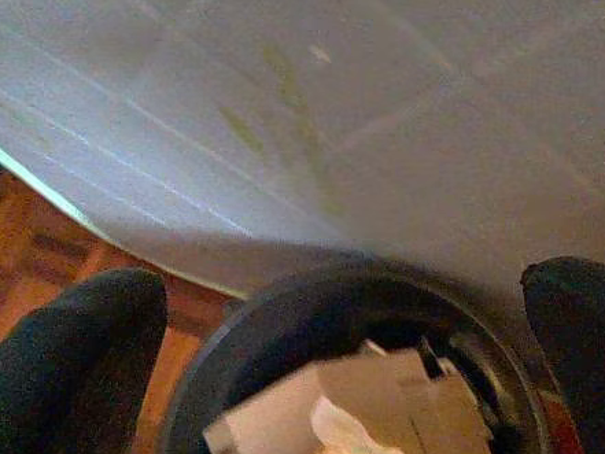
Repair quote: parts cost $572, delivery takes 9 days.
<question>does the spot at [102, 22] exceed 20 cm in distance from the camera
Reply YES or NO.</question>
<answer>YES.</answer>
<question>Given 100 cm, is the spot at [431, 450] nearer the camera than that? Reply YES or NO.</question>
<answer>YES.</answer>
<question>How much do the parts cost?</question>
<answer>The parts cost $572.</answer>
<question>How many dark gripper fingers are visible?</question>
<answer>Two fingers</answer>
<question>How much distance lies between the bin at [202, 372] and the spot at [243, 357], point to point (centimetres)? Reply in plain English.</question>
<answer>The actual distance between the bin at [202, 372] and the spot at [243, 357] is close to 4.1 cm.</answer>
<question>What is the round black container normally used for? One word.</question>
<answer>Rubbish</answer>
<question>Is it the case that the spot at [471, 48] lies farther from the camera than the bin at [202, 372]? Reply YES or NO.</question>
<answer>NO.</answer>
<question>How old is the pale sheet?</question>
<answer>Can't tell from the photo</answer>
